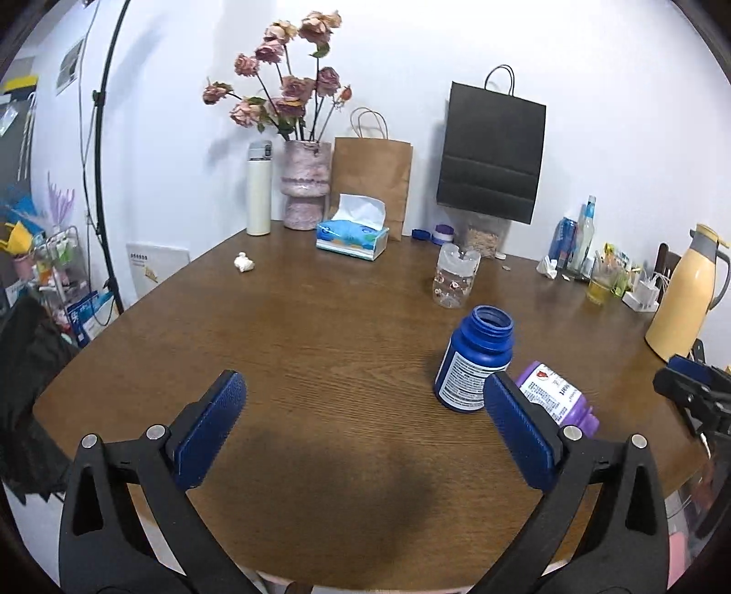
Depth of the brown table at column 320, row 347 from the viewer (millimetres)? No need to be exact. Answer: 315 mm or so.
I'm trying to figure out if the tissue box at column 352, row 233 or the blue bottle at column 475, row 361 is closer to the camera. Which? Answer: The blue bottle is nearer.
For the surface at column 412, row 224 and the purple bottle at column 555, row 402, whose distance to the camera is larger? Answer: Looks like the surface at column 412, row 224.
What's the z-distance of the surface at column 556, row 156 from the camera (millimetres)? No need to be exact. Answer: Roughly 616 mm.
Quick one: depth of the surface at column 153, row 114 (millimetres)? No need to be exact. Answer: I'd estimate 652 mm.
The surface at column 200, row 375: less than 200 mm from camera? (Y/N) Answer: N
